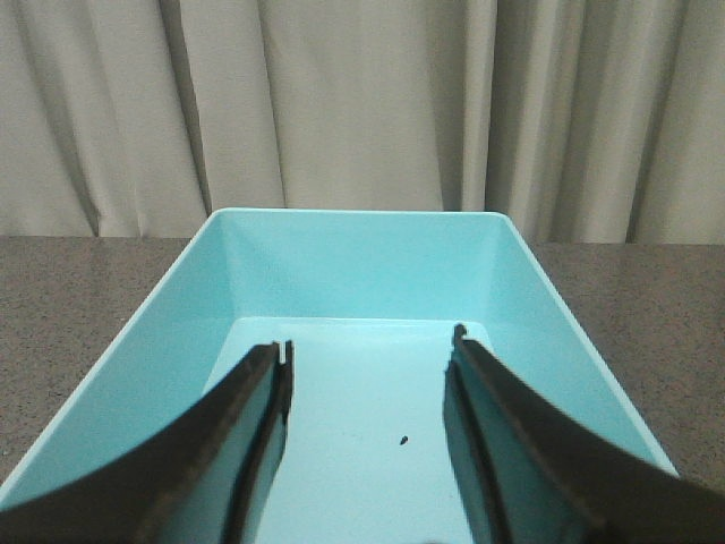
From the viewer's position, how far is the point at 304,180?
64.0 centimetres

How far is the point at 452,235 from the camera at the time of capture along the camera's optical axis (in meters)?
0.451

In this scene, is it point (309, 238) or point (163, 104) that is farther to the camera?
point (163, 104)

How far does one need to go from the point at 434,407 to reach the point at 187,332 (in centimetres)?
17.3

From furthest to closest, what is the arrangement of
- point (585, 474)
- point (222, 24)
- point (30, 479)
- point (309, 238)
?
point (222, 24) → point (309, 238) → point (30, 479) → point (585, 474)

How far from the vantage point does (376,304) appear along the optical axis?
478mm

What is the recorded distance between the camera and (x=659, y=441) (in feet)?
1.178

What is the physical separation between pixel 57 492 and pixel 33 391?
0.394 m

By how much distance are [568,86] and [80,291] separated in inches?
21.64

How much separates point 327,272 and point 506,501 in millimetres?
388

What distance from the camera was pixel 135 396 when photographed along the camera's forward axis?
28.9 cm

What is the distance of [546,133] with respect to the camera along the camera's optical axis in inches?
24.64

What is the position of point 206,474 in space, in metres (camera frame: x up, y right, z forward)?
(-0.029, -0.020, 0.071)

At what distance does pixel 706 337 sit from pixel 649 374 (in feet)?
0.295

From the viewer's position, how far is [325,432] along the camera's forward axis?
14.12 inches

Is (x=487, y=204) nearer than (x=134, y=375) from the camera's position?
No

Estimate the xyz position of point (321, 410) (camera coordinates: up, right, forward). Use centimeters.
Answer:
(-11.1, -2.9, 37.7)

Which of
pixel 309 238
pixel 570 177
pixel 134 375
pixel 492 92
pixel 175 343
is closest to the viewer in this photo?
pixel 134 375

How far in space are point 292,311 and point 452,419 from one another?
0.378 m

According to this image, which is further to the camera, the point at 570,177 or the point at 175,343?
the point at 570,177

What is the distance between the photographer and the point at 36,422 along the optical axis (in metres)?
0.367

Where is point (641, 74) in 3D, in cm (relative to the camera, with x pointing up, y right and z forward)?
(18.0, 29.1, 58.5)

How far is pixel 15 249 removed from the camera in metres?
0.617
